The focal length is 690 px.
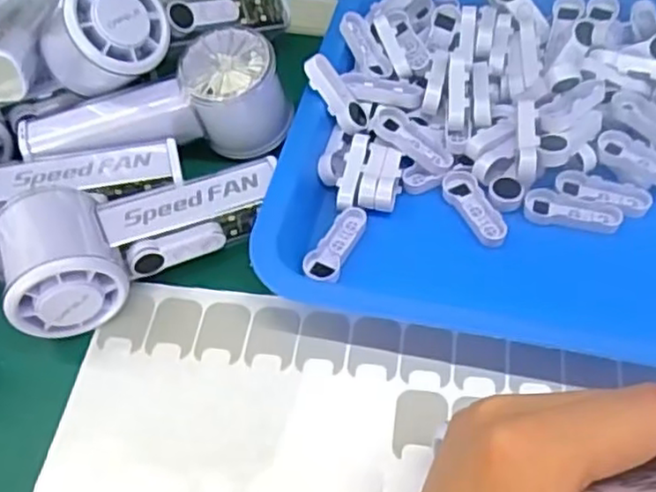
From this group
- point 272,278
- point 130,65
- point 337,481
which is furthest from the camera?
point 130,65

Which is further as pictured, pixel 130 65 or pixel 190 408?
pixel 130 65

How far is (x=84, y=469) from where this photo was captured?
0.322m

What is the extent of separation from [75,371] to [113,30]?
0.180 metres

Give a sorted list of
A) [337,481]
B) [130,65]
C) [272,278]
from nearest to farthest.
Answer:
[337,481] → [272,278] → [130,65]

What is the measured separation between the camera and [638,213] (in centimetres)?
37.2

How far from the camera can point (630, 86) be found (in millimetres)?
398

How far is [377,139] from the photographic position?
395mm

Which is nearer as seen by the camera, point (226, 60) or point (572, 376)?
point (572, 376)

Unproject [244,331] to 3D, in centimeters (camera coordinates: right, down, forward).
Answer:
(-4.3, 4.5, 35.7)

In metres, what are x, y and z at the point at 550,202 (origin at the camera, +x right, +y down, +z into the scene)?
(0.123, -0.024, 0.378)

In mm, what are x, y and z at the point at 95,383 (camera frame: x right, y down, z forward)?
(-117, 69, 347)

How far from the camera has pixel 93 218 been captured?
356 mm

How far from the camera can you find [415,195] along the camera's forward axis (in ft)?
1.285

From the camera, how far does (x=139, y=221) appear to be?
355 mm

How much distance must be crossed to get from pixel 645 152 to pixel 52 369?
33.7 centimetres

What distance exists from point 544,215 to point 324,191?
12.3 centimetres

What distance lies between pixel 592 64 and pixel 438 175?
0.113 metres

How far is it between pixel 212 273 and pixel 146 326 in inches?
1.75

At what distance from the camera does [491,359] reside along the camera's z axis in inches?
13.32

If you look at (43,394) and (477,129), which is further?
(477,129)

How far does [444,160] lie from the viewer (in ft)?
1.273

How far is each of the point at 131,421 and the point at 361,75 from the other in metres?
0.235
